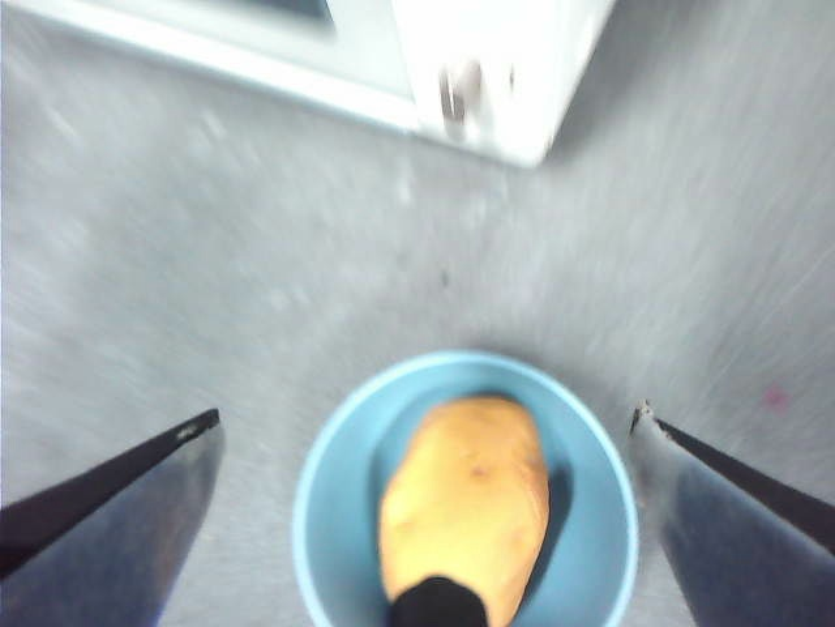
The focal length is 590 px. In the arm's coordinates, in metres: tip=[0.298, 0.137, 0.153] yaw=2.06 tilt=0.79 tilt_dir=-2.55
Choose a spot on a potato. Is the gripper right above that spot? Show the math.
Potato: at (465, 499)
Where the gripper would land: (449, 479)
Error right in the picture ≈ 0.007 m
Error up in the picture ≈ -0.007 m
Picture right, in the arm's axes = (cos(yaw), sin(yaw)) = (cos(2.06), sin(2.06)) = (-0.470, 0.883)
Picture up, in the arm's axes = (-sin(yaw), cos(yaw)) = (-0.883, -0.470)
Move = error right × picture right + error up × picture up = 0.007 × (-0.470, 0.883) + (-0.007) × (-0.883, -0.470) = (0.003, 0.009) m
Goal = tip + move = (0.298, 0.137) + (0.003, 0.009) = (0.301, 0.146) m
Length of the move = √(0.003² + 0.009²) = 0.009 m
Lined up (within 0.02 m)? 0.009 < 0.02, so yes
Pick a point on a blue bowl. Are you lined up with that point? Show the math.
Blue bowl: at (583, 574)
Where the gripper would land: (449, 479)
Error right in the picture ≈ 0.049 m
Error up in the picture ≈ -0.031 m
Picture right, in the arm's axes = (cos(yaw), sin(yaw)) = (cos(2.06), sin(2.06)) = (-0.470, 0.883)
Picture up, in the arm's axes = (-sin(yaw), cos(yaw)) = (-0.883, -0.470)
Move = error right × picture right + error up × picture up = 0.049 × (-0.470, 0.883) + (-0.031) × (-0.883, -0.470) = (0.004, 0.058) m
Goal = tip + move = (0.298, 0.137) + (0.004, 0.058) = (0.302, 0.195) m
Length of the move = √(0.004² + 0.058²) = 0.058 m
Lined up (within 0.02 m)? 0.058 ≥ 0.02, so no
